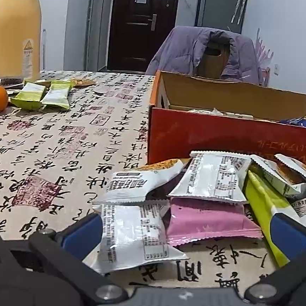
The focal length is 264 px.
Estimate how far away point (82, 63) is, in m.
3.17
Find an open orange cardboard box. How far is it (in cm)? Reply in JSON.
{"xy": [260, 142], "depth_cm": 27.7}
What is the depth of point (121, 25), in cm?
421.9
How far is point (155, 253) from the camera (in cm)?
15.4
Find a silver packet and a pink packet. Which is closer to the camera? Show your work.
Silver packet: pixel (136, 233), depth ≈ 15.9 cm
Pink packet: pixel (207, 219), depth ≈ 19.1 cm
Comparison: 15.9 < 19.1
Answer: silver packet
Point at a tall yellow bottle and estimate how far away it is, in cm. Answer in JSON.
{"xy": [15, 22], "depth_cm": 44.8}
